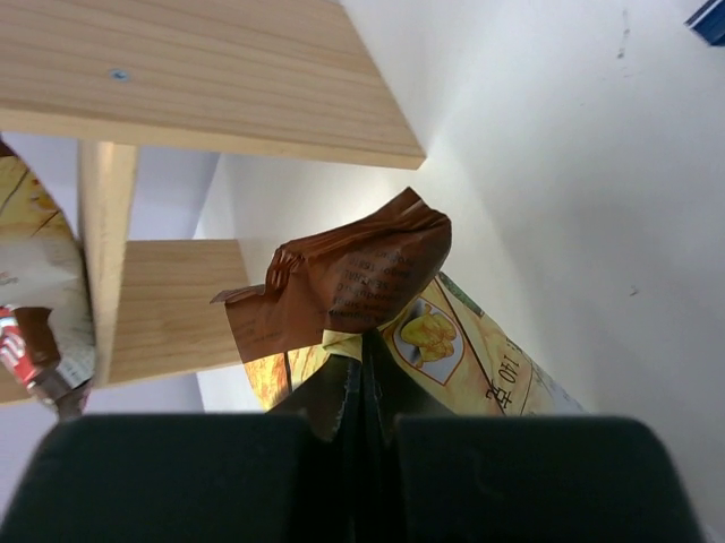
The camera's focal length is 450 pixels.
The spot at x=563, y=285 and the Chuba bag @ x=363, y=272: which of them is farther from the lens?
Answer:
the spot at x=563, y=285
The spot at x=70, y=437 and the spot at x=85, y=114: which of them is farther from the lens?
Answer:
the spot at x=85, y=114
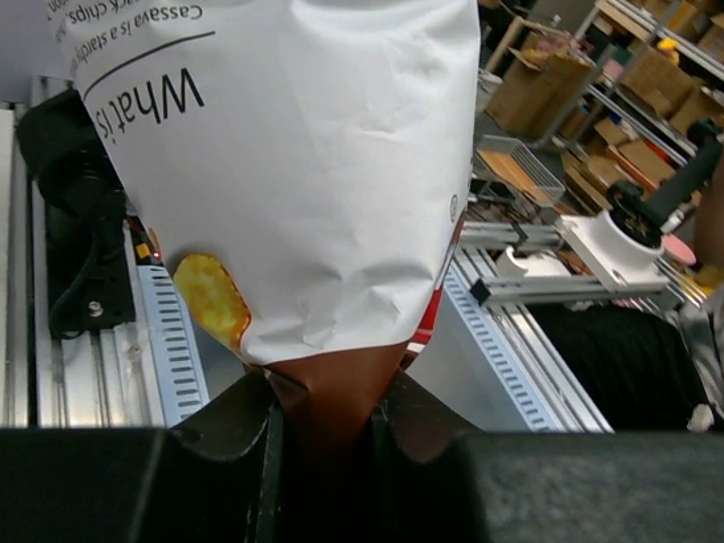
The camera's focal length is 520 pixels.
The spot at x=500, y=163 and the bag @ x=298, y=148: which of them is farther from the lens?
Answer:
the spot at x=500, y=163
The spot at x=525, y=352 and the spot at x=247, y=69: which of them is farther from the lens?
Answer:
the spot at x=525, y=352
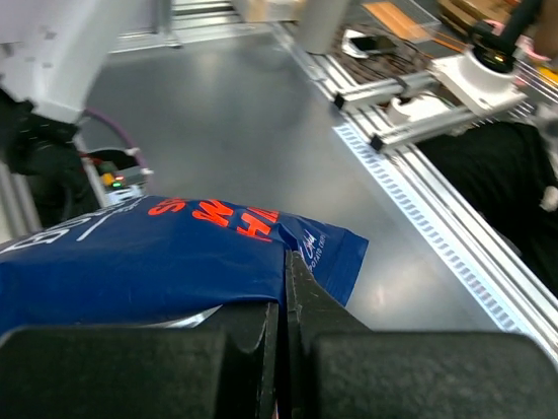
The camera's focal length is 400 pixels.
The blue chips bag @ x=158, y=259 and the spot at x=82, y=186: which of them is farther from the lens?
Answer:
the spot at x=82, y=186
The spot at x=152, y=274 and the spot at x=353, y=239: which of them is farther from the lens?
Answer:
the spot at x=353, y=239
